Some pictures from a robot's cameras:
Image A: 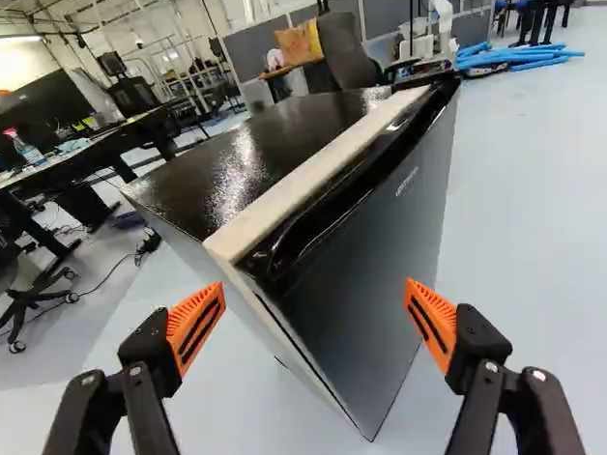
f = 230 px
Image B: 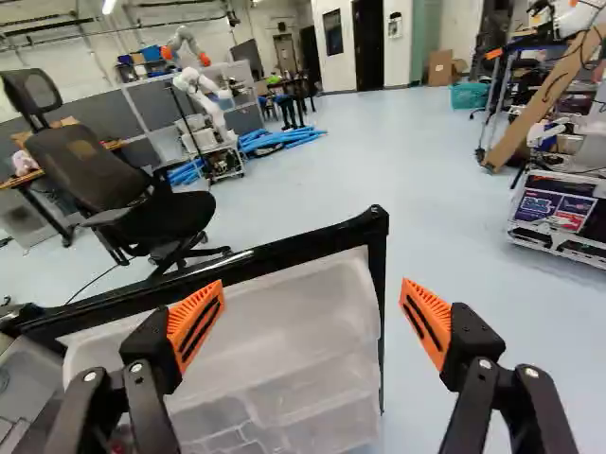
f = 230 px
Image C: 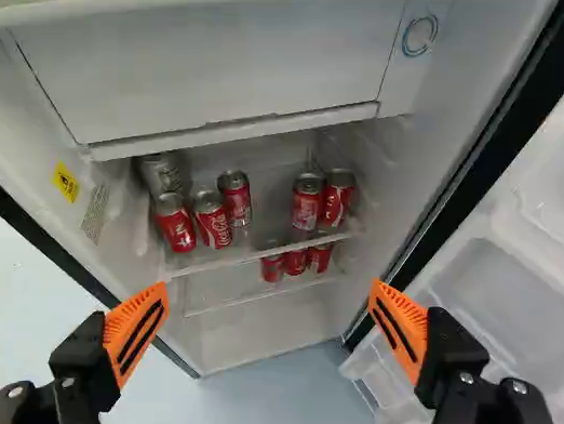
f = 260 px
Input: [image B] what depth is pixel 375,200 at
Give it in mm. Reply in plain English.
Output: Measured from the camera, pixel 375,200 is 1865 millimetres away.
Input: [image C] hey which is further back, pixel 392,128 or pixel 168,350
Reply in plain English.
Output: Of the pair pixel 392,128 and pixel 168,350, the one farther out is pixel 168,350.
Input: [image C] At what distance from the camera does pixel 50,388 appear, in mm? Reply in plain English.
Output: The range from the camera to pixel 50,388 is 94 millimetres.
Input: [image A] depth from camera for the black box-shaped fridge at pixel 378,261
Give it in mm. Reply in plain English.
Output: By my estimate, the black box-shaped fridge at pixel 378,261 is 302 millimetres from the camera.
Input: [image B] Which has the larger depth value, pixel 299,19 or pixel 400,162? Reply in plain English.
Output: Of pixel 299,19 and pixel 400,162, the one sitting further away is pixel 299,19.
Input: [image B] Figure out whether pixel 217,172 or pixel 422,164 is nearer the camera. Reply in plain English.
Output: Of pixel 422,164 and pixel 217,172, the camera is closer to pixel 422,164.
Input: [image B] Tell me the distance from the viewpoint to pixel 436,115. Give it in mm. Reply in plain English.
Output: The camera is separated from pixel 436,115 by 3533 millimetres.
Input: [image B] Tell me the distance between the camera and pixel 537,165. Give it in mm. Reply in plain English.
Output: Seen from the camera, pixel 537,165 lies at a depth of 1024 millimetres.
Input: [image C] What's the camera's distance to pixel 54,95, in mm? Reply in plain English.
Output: Pixel 54,95 is at a depth of 212 millimetres.
